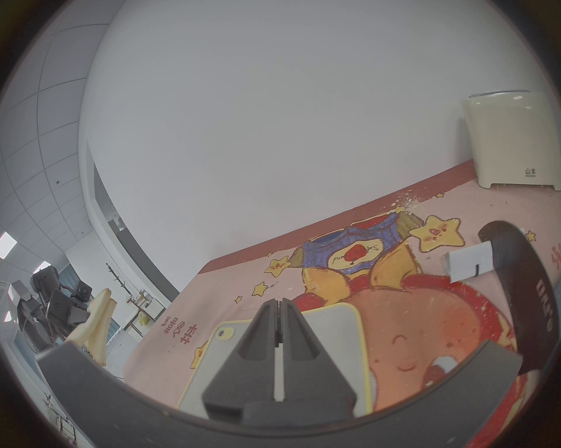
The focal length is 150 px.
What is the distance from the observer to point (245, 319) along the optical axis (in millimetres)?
239

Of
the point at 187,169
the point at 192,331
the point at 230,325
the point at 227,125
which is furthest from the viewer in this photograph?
the point at 187,169

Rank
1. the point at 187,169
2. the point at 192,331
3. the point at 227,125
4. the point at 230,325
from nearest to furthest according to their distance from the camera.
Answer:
the point at 230,325 → the point at 192,331 → the point at 227,125 → the point at 187,169

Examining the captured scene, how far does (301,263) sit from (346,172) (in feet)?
0.78

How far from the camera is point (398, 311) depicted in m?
0.12

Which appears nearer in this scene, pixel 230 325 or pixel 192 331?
pixel 230 325

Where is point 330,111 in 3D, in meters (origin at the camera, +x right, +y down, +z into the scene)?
(0.113, -0.251, 0.280)

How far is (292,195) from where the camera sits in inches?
16.12

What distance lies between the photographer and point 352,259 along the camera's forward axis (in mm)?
228

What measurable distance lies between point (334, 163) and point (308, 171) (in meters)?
0.07

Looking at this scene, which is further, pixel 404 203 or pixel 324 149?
pixel 324 149

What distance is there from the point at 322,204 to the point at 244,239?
12.23 inches

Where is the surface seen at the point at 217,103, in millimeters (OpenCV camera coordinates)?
(-175, -339, 337)

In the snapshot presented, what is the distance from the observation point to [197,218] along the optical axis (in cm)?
58.3

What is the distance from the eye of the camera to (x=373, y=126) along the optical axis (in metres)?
0.26

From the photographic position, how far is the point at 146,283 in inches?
73.70

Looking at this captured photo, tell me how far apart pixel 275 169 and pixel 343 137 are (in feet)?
0.61

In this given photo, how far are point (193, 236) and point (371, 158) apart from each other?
74.0 cm

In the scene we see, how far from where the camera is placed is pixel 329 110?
27.9 cm

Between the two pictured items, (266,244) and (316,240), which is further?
(266,244)

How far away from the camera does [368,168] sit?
12.30 inches

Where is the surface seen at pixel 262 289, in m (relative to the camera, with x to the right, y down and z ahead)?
(-0.034, 0.133, 0.294)

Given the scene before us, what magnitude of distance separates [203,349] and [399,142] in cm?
58.5
